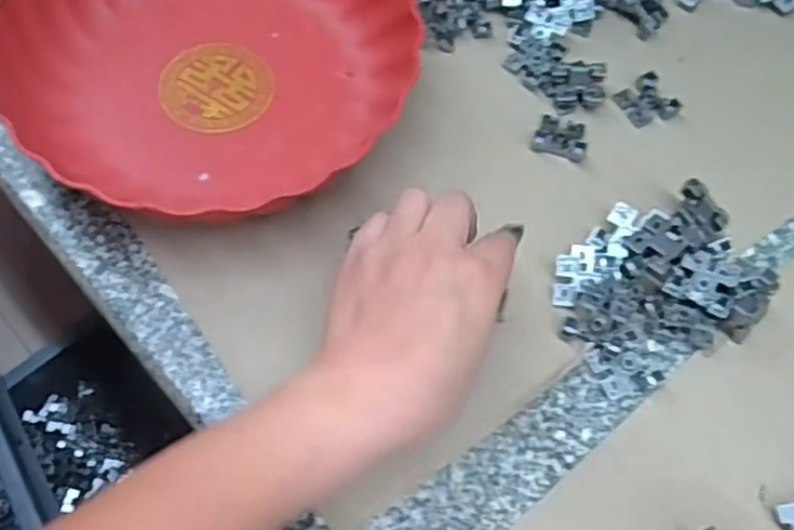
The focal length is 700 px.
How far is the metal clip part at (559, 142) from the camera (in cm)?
43.4
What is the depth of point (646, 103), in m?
0.44
